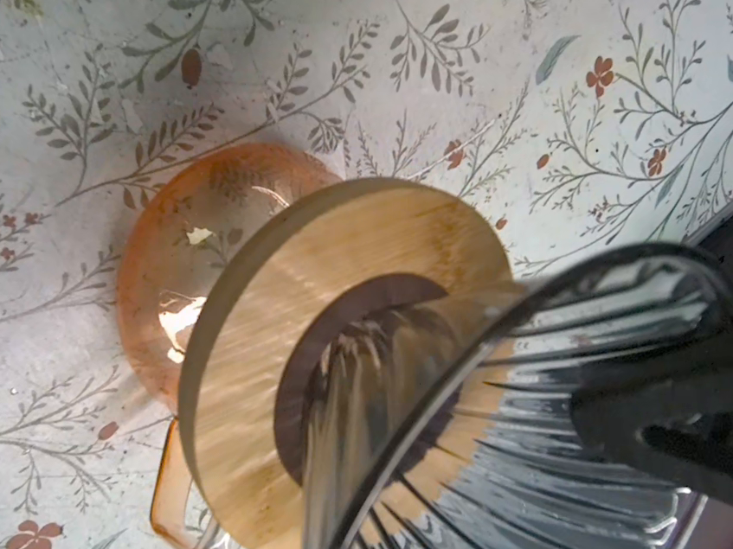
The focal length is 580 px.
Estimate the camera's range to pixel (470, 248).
15.3 centimeters

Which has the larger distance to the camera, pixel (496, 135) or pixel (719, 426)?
Pixel (496, 135)

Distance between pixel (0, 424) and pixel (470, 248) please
17.0 centimeters

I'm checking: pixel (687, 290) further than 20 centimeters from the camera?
No

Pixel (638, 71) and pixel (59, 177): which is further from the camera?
Pixel (638, 71)

